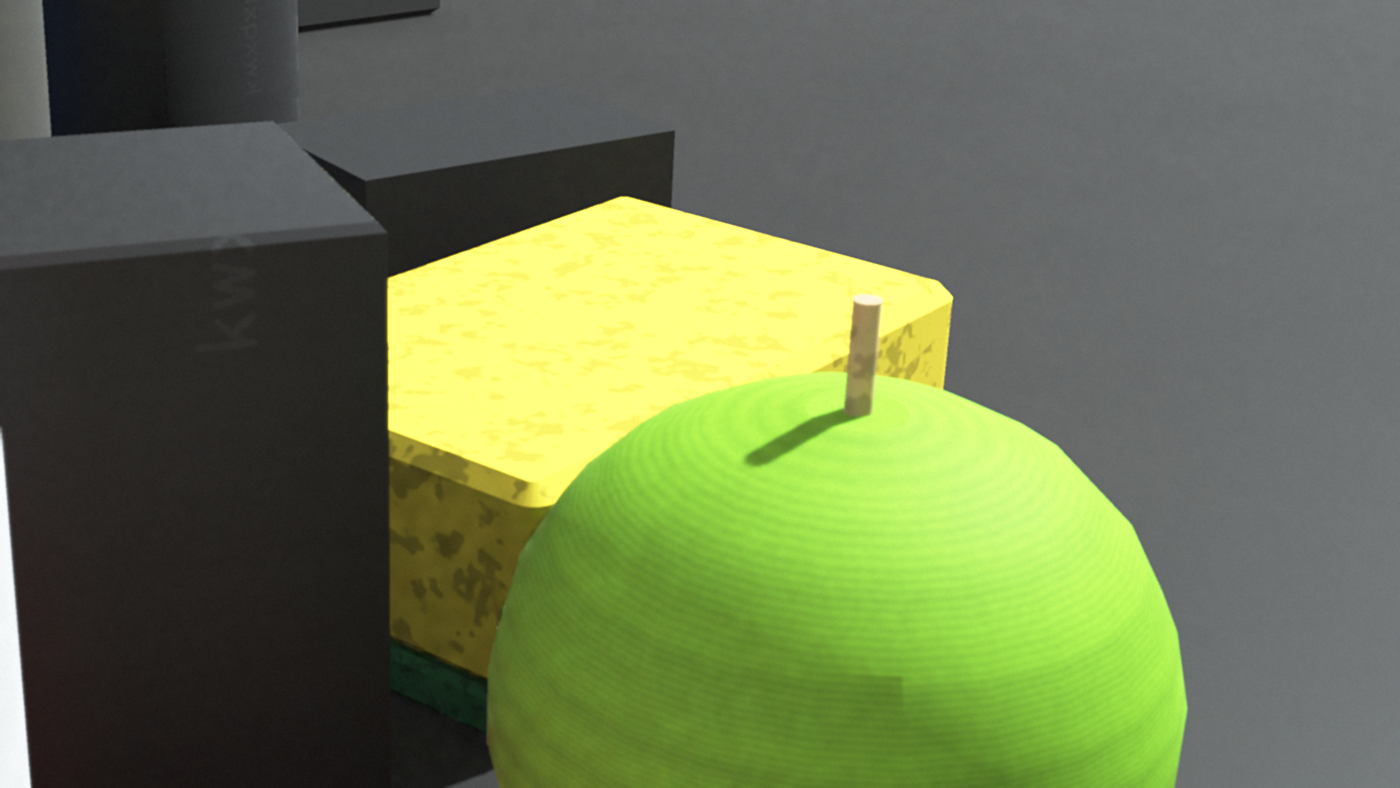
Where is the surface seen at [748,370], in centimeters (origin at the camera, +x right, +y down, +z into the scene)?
(0.6, -0.3, 25.5)

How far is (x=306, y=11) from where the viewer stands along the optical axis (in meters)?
0.537

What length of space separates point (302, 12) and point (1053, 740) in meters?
0.412

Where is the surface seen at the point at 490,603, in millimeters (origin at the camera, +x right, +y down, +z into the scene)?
(-23, 23, 229)

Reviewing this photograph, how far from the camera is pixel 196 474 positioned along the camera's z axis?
0.575 feet

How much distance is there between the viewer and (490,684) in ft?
0.608

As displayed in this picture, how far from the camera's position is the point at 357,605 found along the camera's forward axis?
187mm

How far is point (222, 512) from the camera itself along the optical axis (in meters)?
0.178

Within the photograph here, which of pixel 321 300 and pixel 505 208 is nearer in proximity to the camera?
pixel 321 300

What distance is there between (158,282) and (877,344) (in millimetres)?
59

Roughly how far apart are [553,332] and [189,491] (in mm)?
92

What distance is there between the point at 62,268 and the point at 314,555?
3.4 centimetres

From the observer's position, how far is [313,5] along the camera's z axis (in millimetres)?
538

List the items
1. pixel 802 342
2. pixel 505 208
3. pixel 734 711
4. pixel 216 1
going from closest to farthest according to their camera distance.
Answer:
pixel 734 711, pixel 802 342, pixel 505 208, pixel 216 1

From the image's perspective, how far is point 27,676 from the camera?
17.5 cm

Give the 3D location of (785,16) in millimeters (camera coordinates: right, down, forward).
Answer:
(24, -105, 586)

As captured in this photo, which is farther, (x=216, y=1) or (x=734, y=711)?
(x=216, y=1)

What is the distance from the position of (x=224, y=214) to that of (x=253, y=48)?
23.9cm

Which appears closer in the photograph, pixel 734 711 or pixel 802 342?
pixel 734 711

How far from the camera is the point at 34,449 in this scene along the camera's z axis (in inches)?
6.63

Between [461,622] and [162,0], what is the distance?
0.195m

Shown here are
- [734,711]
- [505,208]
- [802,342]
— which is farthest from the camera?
[505,208]

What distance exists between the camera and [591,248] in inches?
11.57
